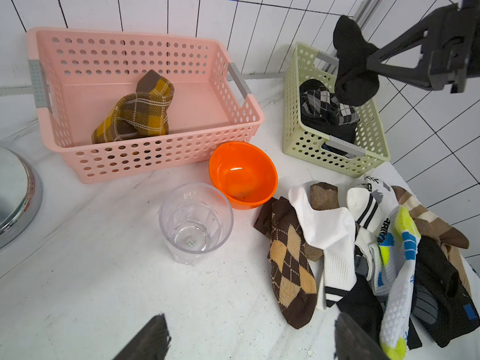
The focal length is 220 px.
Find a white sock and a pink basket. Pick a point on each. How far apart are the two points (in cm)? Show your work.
White sock: pixel (327, 225), depth ≈ 35.5 cm
Pink basket: pixel (88, 66), depth ≈ 36.8 cm
Difference across the image ≈ 46.3 cm
Depth difference = 36.8 - 35.5 = 1.3 cm
Straight-line distance = √(difference across the image² + depth difference²) = √(46.3² + 1.3²) = 46.3 cm
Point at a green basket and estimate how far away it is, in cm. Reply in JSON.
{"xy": [303, 140], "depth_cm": 42.7}
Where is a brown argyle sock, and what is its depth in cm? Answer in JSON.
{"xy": [292, 274], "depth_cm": 33.2}
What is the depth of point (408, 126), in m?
0.587
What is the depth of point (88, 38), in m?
0.341
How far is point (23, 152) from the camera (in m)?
0.301
